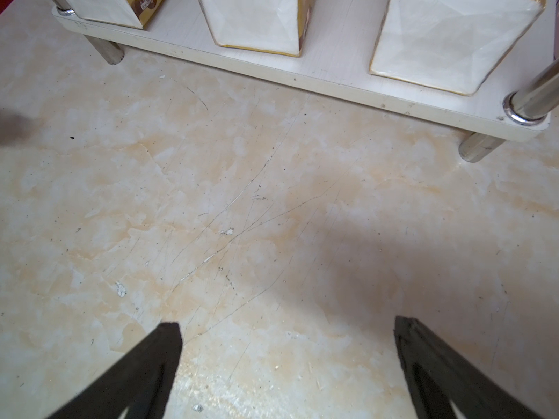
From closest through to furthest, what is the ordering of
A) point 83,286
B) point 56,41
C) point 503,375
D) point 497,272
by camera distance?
point 503,375, point 497,272, point 83,286, point 56,41

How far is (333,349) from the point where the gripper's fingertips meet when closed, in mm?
135

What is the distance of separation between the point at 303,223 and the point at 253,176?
0.074 m

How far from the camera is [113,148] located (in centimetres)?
28.8

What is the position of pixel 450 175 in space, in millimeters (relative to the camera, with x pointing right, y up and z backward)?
(178, 33, -240)

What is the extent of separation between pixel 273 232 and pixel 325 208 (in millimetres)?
59

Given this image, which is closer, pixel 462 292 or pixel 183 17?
pixel 462 292

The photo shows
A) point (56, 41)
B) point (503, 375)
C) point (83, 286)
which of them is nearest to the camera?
point (503, 375)

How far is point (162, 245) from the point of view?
0.247 metres

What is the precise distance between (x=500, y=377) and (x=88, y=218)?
1.363ft

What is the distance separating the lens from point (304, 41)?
21.4cm

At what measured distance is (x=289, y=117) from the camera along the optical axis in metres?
0.278

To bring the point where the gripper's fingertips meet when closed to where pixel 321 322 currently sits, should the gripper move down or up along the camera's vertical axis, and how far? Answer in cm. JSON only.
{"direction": "down", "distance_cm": 4.6}

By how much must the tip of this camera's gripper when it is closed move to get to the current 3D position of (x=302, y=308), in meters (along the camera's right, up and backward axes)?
(0.018, -0.036, -0.122)

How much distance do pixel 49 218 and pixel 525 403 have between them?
47.9 centimetres

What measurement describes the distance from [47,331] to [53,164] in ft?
0.577

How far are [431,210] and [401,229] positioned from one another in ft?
0.120

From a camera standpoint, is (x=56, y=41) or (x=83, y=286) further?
(x=56, y=41)

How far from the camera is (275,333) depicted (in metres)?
0.214

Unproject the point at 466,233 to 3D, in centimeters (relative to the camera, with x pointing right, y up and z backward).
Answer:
(18.0, -2.2, -22.2)

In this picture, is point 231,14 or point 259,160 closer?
point 231,14

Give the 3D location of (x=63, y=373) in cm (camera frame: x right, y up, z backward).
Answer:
(-19.8, -14.0, -22.2)

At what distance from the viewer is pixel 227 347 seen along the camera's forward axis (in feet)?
0.703

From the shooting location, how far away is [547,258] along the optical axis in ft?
0.687

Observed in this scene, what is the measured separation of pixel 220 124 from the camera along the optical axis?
0.284 meters

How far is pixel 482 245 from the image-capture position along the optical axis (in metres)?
0.218

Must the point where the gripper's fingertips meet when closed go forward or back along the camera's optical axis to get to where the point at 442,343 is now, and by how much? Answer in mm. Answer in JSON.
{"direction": "back", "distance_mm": 17}
